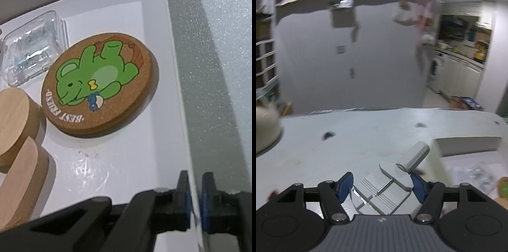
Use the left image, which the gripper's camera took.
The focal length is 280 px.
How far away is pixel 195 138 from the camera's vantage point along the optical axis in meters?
0.181

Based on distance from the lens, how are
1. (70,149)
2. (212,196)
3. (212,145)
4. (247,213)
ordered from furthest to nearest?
(70,149) > (212,145) > (212,196) > (247,213)

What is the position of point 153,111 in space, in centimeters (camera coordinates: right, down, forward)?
(1.9, -1.0, 20.0)

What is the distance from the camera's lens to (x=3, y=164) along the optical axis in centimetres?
21.6

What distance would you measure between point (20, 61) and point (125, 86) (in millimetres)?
141

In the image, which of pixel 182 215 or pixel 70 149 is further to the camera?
pixel 70 149

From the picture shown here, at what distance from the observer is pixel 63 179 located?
19.9 cm

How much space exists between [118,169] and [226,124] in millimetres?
78

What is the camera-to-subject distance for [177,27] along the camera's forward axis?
0.237 meters

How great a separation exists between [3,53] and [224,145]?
26.5 cm

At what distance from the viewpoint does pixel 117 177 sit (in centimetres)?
18.6

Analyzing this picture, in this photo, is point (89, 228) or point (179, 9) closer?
point (89, 228)

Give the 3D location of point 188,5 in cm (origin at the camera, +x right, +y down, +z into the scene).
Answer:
(5.5, -11.4, 24.7)

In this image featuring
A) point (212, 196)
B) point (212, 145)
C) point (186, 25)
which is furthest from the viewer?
point (186, 25)

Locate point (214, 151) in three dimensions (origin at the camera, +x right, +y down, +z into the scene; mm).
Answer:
(55, 16, 173)

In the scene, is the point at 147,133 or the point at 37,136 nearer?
the point at 147,133

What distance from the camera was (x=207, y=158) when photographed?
172 mm

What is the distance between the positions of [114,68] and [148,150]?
73 millimetres

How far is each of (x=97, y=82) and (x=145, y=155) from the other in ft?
0.236

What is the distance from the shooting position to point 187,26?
0.766ft

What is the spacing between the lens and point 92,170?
194 millimetres

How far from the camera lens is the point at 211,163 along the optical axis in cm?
17.0

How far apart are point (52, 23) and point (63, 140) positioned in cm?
15.4
